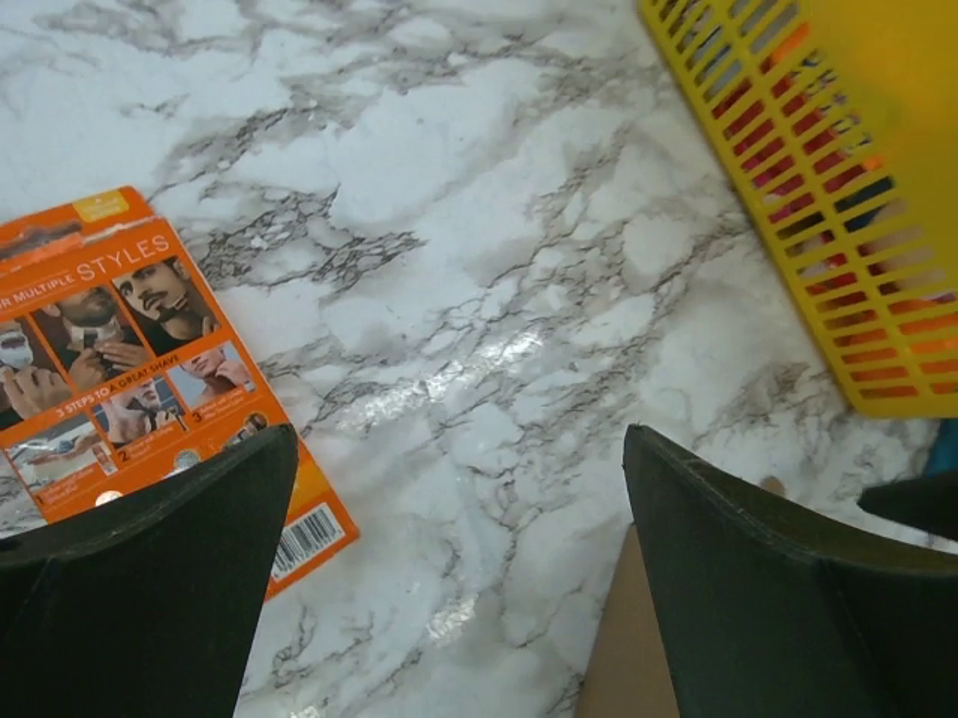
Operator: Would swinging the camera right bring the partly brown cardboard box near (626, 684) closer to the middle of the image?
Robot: yes
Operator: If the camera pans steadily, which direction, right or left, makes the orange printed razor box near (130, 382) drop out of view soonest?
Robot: right
